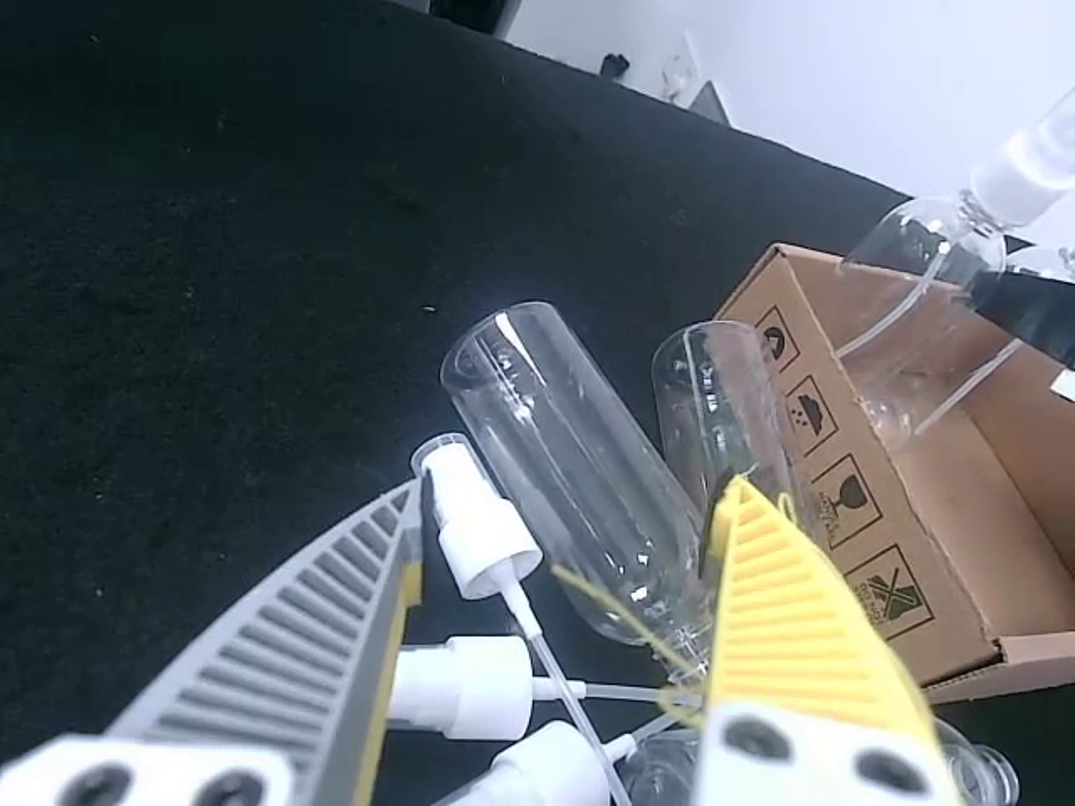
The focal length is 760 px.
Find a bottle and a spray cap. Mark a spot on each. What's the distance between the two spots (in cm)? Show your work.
Bottle: at (561, 444), depth ≈ 20.2 cm
Spray cap: at (1028, 175), depth ≈ 22.0 cm
Gap in the image plane ≈ 15.5 cm
Depth gap = 22.0 − 20.2 = 1.8 cm
Straight-line distance = √(gap in the image plane² + depth gap²) = √(15.5² + 1.8²) = 15.6 cm
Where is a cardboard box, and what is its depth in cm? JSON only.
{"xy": [934, 595], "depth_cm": 21.5}
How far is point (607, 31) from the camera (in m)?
1.730
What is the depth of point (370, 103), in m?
0.310
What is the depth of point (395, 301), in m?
0.251
